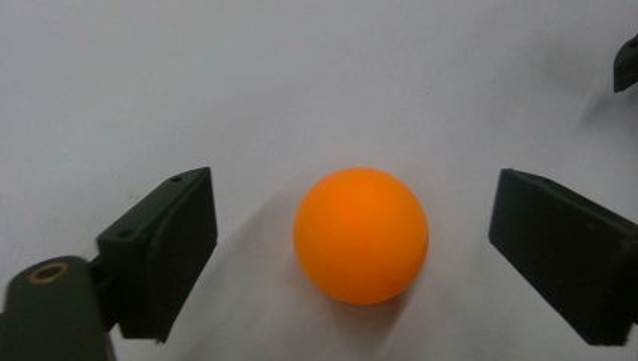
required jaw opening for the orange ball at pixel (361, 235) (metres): 0.04
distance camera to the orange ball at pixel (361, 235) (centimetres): 8
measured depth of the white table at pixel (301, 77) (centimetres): 16
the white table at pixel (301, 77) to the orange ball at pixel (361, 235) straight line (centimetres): 10
